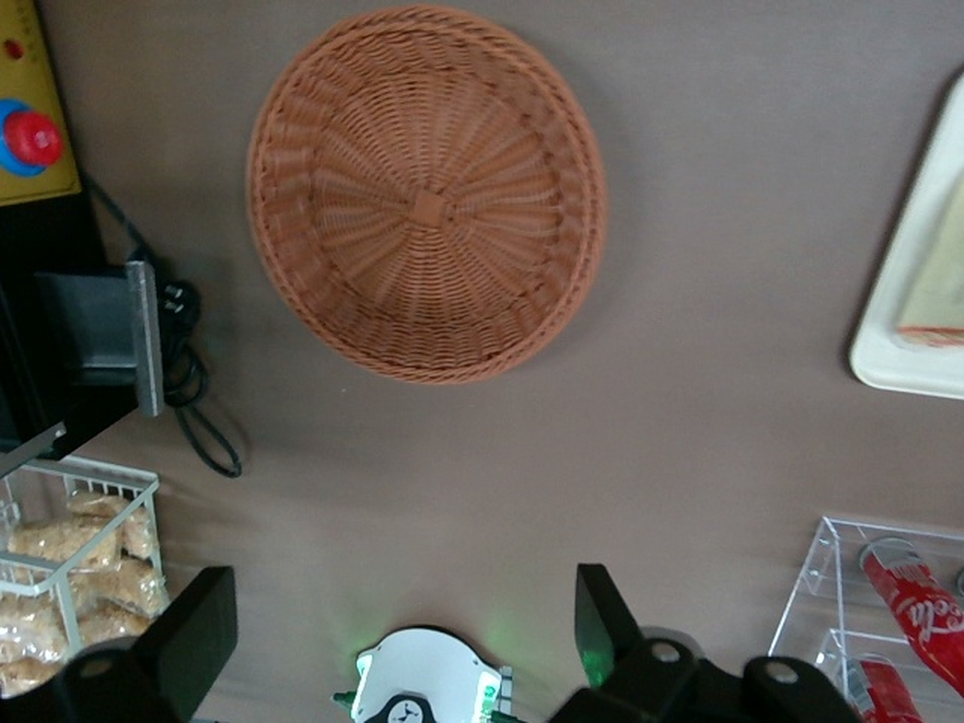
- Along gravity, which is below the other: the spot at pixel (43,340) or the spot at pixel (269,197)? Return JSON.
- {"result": "spot at pixel (269,197)"}
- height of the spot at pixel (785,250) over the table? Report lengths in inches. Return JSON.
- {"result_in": 0.0}
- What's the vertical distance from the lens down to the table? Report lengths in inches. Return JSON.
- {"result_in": 20.3}
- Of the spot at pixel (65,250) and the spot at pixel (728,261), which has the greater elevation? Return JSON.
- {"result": "spot at pixel (65,250)"}
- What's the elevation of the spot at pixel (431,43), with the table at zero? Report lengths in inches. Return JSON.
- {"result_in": 1.6}
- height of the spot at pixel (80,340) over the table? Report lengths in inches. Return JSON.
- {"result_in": 2.6}
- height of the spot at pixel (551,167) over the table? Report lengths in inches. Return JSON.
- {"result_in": 0.6}
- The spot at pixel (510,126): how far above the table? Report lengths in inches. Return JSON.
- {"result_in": 0.6}
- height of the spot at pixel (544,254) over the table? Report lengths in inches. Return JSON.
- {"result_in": 0.6}
